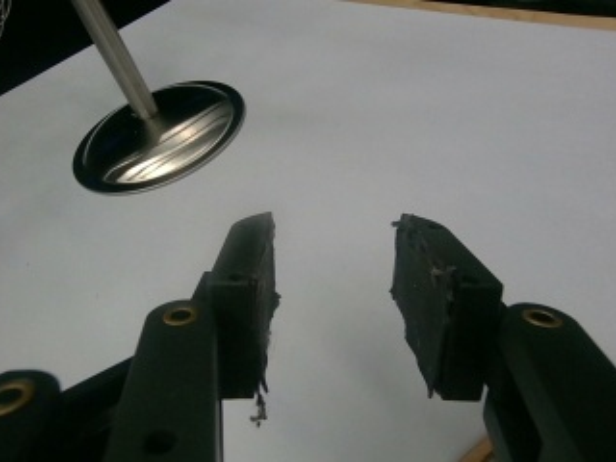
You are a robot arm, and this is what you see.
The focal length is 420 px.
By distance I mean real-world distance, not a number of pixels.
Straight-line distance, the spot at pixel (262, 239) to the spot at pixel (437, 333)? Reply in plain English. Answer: Looks like 0.040 metres.
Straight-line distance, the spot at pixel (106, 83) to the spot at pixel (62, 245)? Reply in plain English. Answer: Looks like 0.231 metres.
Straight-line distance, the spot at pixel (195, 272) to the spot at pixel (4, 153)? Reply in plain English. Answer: Looks like 0.275 metres.
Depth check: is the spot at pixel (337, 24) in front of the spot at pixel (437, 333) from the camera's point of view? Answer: no
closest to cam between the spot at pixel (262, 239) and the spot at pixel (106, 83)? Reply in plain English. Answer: Going with the spot at pixel (262, 239).
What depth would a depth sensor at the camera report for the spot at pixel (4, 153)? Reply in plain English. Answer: Close to 0.374 metres.
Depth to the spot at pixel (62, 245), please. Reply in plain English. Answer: 0.271 metres from the camera.
